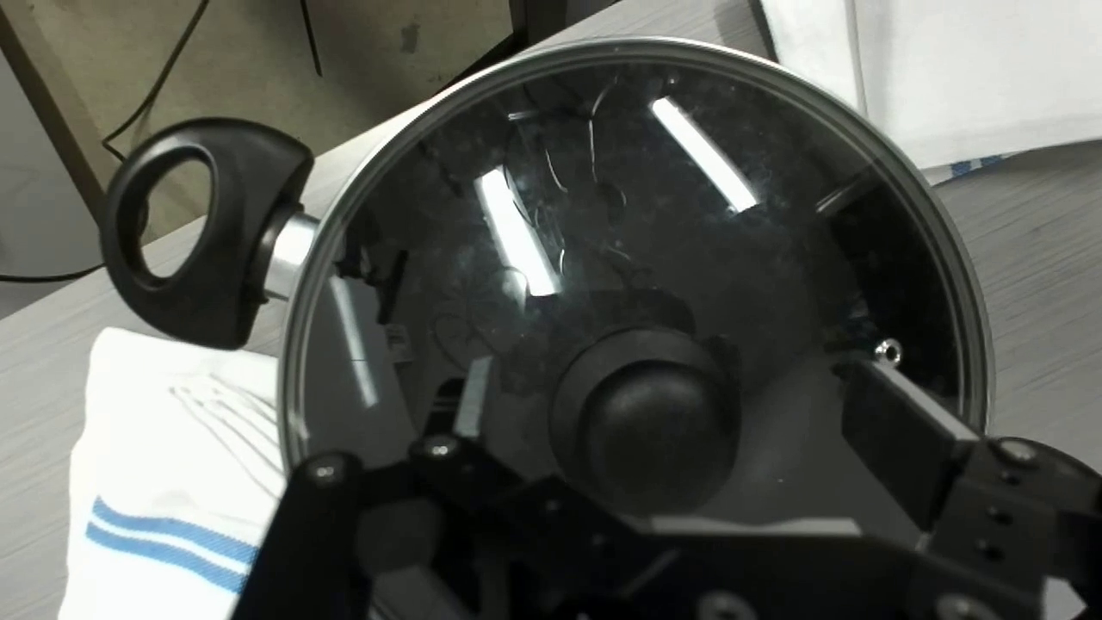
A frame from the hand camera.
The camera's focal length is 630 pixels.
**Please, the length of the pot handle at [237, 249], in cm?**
about 7.8cm

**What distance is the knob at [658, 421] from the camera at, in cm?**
about 17.0cm

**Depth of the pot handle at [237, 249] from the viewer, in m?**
about 0.222m

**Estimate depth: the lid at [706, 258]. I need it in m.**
about 0.211m

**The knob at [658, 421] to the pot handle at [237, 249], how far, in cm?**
about 15.7cm

